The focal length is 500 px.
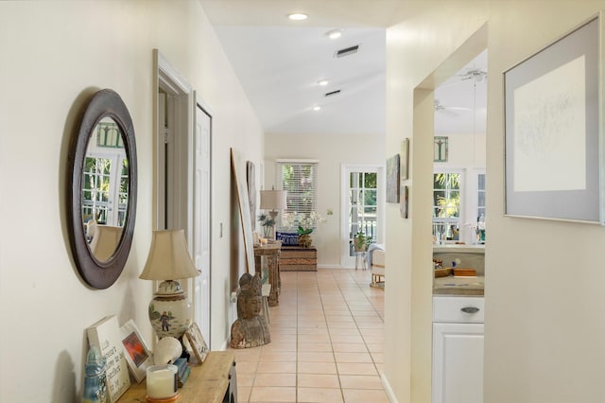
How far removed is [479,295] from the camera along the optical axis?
290 centimetres

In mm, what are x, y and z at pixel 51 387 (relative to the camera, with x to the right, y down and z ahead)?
(-673, 498, 1328)

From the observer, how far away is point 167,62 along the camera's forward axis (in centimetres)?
250

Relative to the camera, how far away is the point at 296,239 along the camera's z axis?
9.88 m

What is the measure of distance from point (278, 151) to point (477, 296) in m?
7.61

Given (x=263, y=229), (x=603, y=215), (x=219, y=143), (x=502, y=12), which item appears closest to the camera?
(x=603, y=215)

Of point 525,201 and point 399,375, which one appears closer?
point 525,201

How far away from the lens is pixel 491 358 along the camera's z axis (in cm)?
171

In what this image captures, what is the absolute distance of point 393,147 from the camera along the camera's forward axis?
359 centimetres

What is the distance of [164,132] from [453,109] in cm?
467

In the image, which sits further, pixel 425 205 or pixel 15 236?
pixel 425 205

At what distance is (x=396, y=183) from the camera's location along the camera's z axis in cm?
344

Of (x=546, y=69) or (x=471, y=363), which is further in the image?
(x=471, y=363)

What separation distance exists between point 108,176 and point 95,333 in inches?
20.4

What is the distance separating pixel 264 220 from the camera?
800 centimetres

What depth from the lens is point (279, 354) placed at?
455 cm

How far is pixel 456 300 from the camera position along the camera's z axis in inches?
113

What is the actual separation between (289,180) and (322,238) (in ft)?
4.52

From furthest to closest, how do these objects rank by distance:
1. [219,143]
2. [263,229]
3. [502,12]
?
[263,229], [219,143], [502,12]

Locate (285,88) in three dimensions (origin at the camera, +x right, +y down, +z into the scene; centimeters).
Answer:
(-22, -148, 648)

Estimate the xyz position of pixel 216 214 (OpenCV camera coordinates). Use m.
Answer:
(-0.71, 0.11, 4.09)

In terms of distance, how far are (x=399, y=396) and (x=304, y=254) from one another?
6.41m

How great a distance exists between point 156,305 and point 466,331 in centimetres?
178
